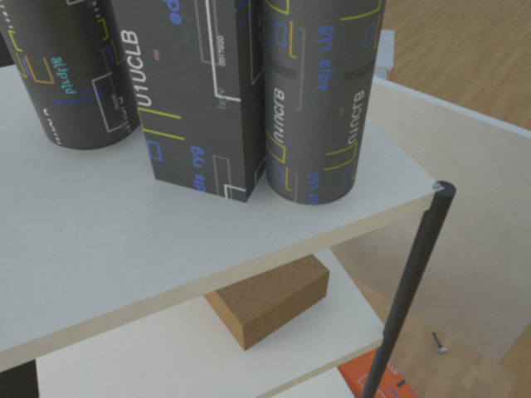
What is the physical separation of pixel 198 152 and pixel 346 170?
0.262 ft

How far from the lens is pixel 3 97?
344 mm

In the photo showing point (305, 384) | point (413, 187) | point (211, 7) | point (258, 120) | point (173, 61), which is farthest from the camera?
point (305, 384)

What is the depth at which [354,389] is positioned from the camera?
65.9 cm

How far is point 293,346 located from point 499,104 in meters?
2.80

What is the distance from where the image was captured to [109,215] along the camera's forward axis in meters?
0.26

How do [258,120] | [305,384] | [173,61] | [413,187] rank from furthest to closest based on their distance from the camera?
[305,384]
[413,187]
[258,120]
[173,61]

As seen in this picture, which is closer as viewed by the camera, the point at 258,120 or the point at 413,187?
the point at 258,120

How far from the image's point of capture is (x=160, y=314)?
0.41m

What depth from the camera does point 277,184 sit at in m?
0.26

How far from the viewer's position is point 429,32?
339.3 centimetres

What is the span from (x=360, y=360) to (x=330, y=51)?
0.58 meters

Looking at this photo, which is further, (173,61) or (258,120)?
(258,120)

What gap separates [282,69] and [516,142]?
70.9 centimetres

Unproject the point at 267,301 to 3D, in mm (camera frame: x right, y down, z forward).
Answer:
(2, 83, 370)

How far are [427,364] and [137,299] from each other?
2.171ft

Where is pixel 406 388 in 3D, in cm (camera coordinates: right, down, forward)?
(19.9, 26.9, 64.8)

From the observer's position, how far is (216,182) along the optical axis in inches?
10.18

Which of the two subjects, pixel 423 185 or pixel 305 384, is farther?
pixel 305 384

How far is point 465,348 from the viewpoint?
0.77 metres

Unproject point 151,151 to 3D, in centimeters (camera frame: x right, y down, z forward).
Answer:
(-6.5, -2.7, 26.1)

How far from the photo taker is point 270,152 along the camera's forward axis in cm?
24.7

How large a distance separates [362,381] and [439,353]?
0.18m
